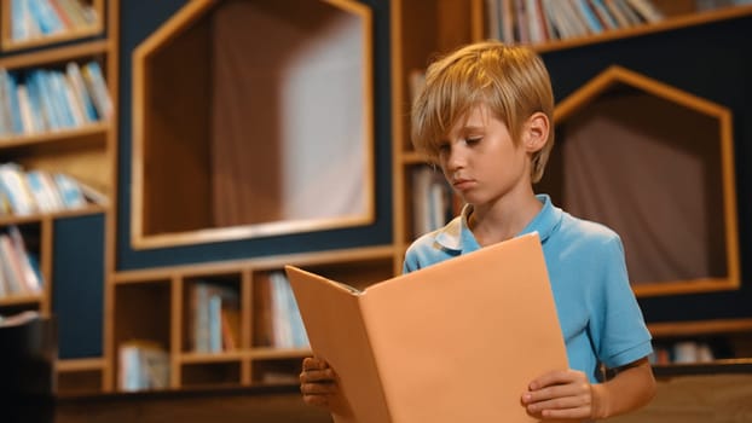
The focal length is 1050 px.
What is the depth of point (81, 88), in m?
4.15
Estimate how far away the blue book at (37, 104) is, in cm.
421.9
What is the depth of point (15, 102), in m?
4.25
